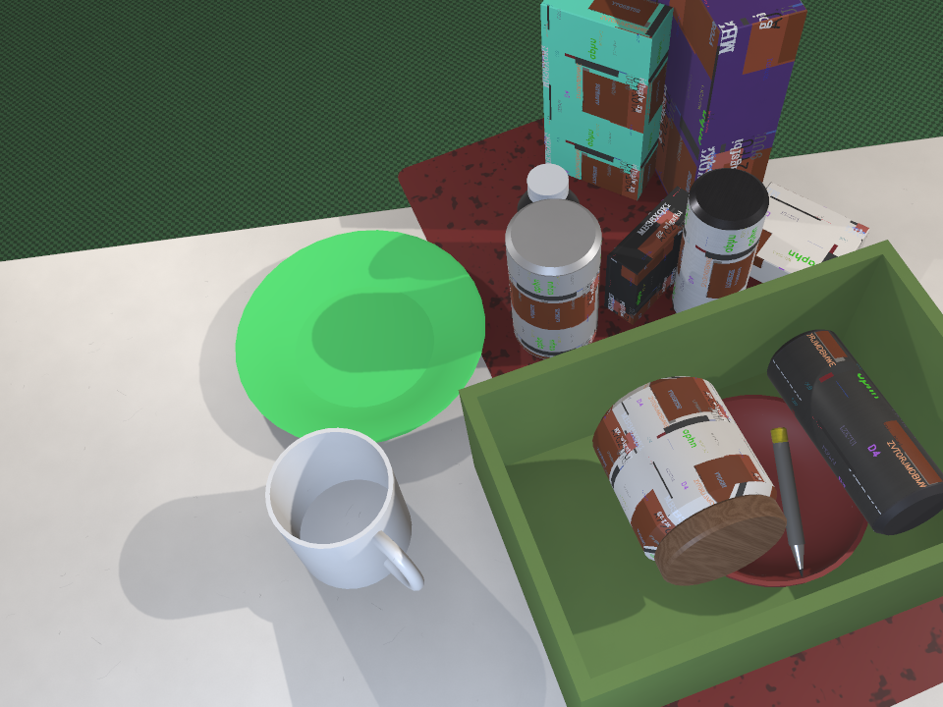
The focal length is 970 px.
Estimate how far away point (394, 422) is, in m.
0.72
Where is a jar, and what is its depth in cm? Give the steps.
Position in the image: (688, 480)
Edge pixels: (642, 386), (735, 571)
Size in pixels = sqrt((735 - 642)^2 + (571 - 386)^2) = 207 px
Actual size: about 12.6 cm
Depth = focal length * actual size / size in pixels = 970 * 12.6 / 207 = 59.0 cm
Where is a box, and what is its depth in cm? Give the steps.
Position in the image: (604, 88)
Edge pixels: (543, 89), (663, 102)
Size in pixels = sqrt((663 - 543)^2 + (102 - 89)^2) = 121 px
Actual size: about 9.4 cm
Depth = focal length * actual size / size in pixels = 970 * 9.4 / 121 = 75.4 cm
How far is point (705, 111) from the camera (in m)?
0.68
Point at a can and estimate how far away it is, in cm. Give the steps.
Position in the image: (858, 432)
Edge pixels: (795, 337), (922, 522)
Size in pixels = sqrt((922 - 795)^2 + (522 - 337)^2) = 224 px
Actual size: about 13.9 cm
Depth = focal length * actual size / size in pixels = 970 * 13.9 / 224 = 60.2 cm
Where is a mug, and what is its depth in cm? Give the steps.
Position in the image: (338, 506)
Edge pixels: (308, 434), (367, 585)
Size in pixels = sqrt((367 - 308)^2 + (585 - 434)^2) = 162 px
Actual size: about 11.3 cm
Depth = focal length * actual size / size in pixels = 970 * 11.3 / 162 = 67.7 cm
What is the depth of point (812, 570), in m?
0.63
